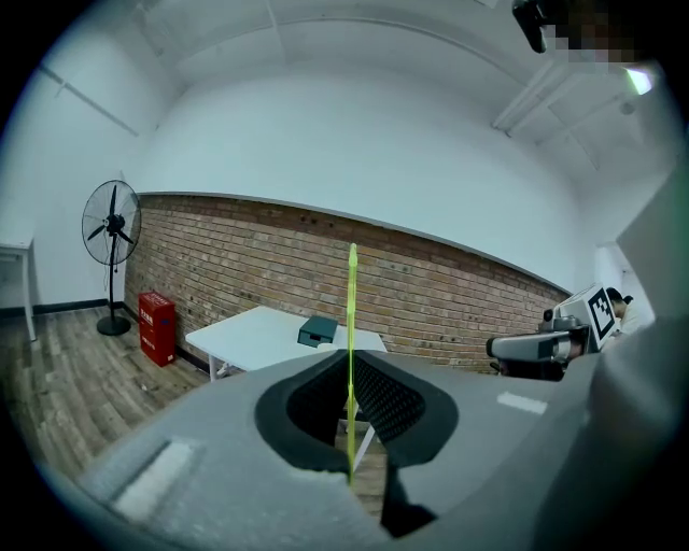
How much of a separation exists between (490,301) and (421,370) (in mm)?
1443

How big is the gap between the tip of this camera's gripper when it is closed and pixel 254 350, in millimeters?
571

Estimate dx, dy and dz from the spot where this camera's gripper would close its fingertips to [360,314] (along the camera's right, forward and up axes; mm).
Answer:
(78, 898, -214)

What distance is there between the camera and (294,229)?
1010 mm

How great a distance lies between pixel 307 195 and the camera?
87.4 centimetres

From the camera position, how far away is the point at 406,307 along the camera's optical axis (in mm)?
1011

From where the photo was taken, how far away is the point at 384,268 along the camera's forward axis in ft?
3.323

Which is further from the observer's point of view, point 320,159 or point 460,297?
point 460,297

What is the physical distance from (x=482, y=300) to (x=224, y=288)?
6.274 ft

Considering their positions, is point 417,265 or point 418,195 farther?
point 417,265

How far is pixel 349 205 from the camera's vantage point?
34.46 inches

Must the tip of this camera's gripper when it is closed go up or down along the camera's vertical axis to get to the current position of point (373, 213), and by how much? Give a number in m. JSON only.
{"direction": "up", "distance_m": 0.386}

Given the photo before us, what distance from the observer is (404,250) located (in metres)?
1.015

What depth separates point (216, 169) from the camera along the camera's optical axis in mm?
869

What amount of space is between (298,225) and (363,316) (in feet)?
2.370

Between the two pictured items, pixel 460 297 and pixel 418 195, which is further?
pixel 460 297

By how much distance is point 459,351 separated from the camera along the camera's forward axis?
1.010 m

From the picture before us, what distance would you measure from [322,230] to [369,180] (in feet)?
1.390

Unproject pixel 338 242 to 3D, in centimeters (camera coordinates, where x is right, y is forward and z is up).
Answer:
(-5.0, 101.2, 19.0)

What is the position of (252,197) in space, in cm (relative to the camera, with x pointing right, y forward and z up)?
(-59.6, 89.3, 47.8)

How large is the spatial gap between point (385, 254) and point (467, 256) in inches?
24.70

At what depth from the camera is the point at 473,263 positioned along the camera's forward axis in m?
1.017

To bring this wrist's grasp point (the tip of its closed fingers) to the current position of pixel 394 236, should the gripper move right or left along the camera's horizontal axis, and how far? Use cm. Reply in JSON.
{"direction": "right", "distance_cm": 30.3}

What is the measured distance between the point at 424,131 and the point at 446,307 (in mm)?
1263

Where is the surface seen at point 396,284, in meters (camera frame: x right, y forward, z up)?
(0.321, 1.012, -0.077)
